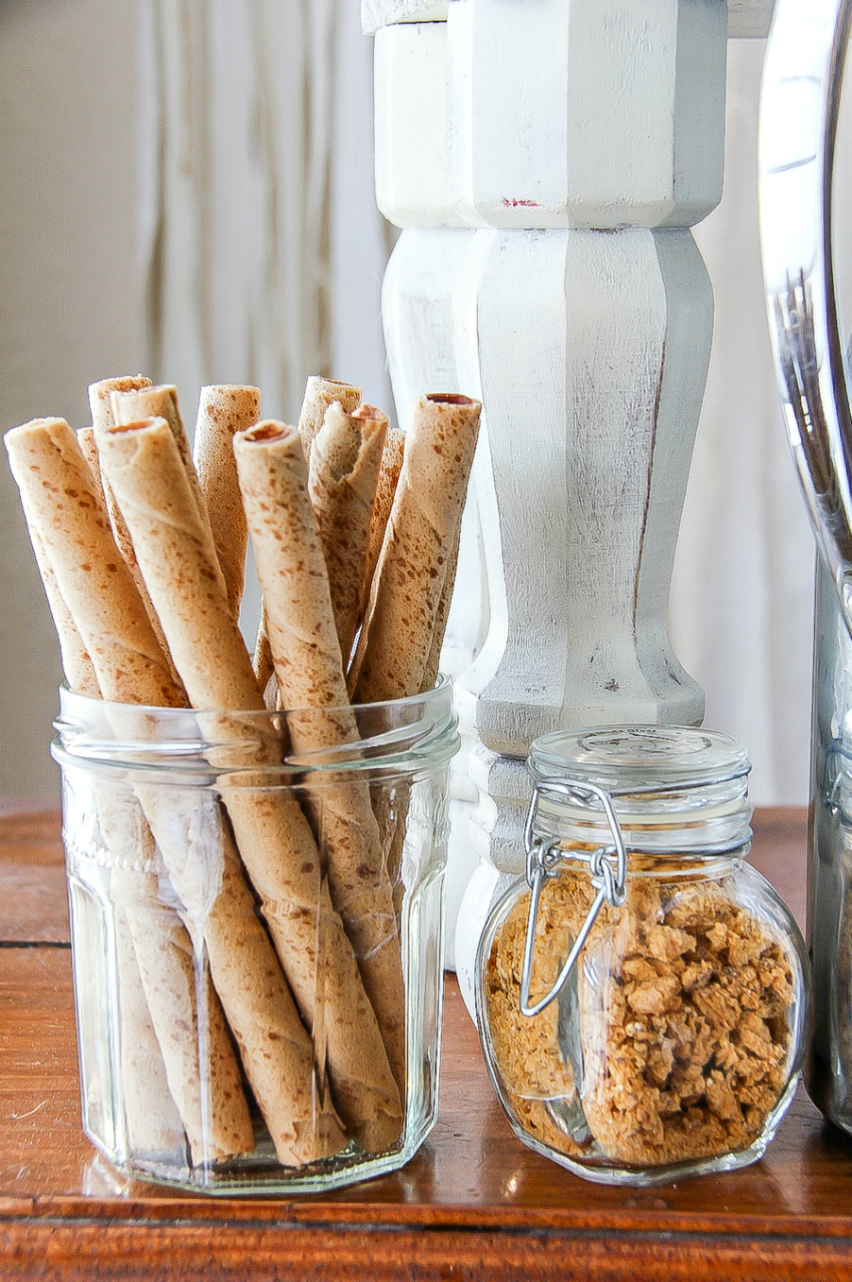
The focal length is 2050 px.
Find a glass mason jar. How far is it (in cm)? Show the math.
Position in the image: (257, 937)
Endpoints: (253, 714), (265, 1191)
Span in the image = √((265 − 253)² + (1191 − 714)²) = 477 px
Physical span ≈ 8.9 cm
Depth = focal length × physical span / span in the image = 2050 × 8.9 / 477 = 38.2 cm
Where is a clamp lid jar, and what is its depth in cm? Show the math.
Position in the image: (642, 965)
Endpoints: (634, 729), (650, 1180)
Span in the image = √((650 − 634)² + (1180 − 729)²) = 451 px
Physical span ≈ 8.3 cm
Depth = focal length × physical span / span in the image = 2050 × 8.3 / 451 = 37.7 cm
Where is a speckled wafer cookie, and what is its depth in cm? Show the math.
Position in the image: (248, 804)
Endpoints: (135, 430), (371, 1132)
Span in the image = √((371 − 135)² + (1132 − 430)²) = 741 px
Physical span ≈ 13.6 cm
Depth = focal length × physical span / span in the image = 2050 × 13.6 / 741 = 37.6 cm
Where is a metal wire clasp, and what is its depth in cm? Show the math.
Position in the image: (546, 869)
Endpoints: (536, 1013), (587, 785)
Span in the image = √((587 − 536)² + (1013 − 785)²) = 234 px
Physical span ≈ 4.4 cm
Depth = focal length × physical span / span in the image = 2050 × 4.4 / 234 = 38.5 cm
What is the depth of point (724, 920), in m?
0.378
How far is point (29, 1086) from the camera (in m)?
0.425
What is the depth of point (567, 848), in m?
0.386
